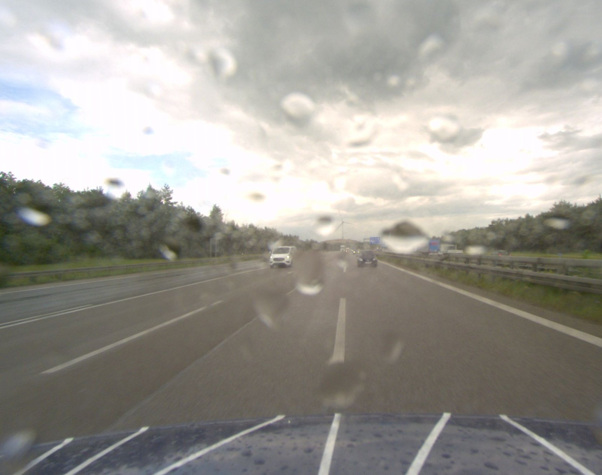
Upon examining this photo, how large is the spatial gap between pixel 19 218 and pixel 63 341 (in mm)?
47888

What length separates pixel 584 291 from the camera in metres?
6.22

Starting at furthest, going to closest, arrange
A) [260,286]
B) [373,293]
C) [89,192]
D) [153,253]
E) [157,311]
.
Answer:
[89,192], [153,253], [260,286], [373,293], [157,311]

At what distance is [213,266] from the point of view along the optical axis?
3787cm

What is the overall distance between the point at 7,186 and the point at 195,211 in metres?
31.1

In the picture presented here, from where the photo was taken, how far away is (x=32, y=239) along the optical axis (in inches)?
1323

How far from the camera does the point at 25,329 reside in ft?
27.4

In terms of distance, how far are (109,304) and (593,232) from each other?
265ft

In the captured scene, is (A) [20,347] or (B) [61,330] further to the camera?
(B) [61,330]

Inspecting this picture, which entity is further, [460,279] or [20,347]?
[460,279]

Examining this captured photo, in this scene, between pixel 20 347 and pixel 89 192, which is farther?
pixel 89 192

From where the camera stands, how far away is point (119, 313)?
9.87 m

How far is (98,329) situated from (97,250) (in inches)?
2081

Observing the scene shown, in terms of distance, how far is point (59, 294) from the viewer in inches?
608

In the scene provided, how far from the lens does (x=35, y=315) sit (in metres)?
10.3

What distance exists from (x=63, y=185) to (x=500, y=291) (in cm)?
6781

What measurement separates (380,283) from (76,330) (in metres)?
10.8

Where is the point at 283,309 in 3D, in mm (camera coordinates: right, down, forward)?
(-425, 2043, 9060)

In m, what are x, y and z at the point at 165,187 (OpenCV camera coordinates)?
(-24.10, -8.97, 62.90)

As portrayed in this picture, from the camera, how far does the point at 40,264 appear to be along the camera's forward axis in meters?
33.9

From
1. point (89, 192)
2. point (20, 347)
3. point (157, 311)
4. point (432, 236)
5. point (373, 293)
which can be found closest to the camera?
point (20, 347)

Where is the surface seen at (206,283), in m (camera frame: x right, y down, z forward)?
(-4.95, 2.54, 18.14)

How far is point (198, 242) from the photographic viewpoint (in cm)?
6732
